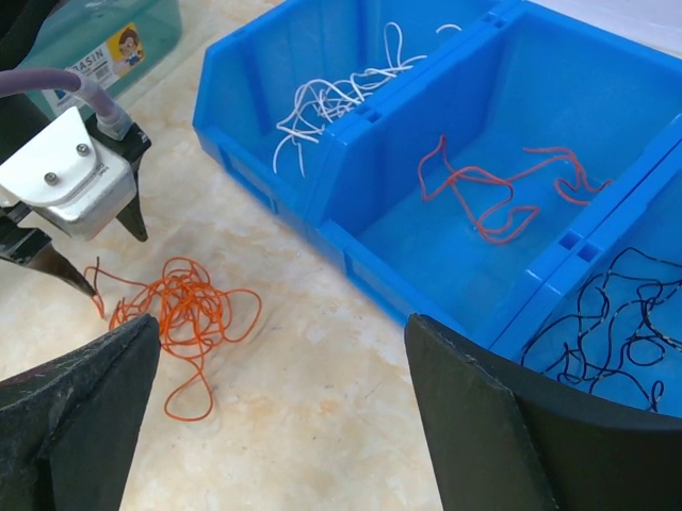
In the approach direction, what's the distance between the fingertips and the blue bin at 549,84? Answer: 26.1 cm
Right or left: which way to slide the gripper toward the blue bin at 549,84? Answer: Right
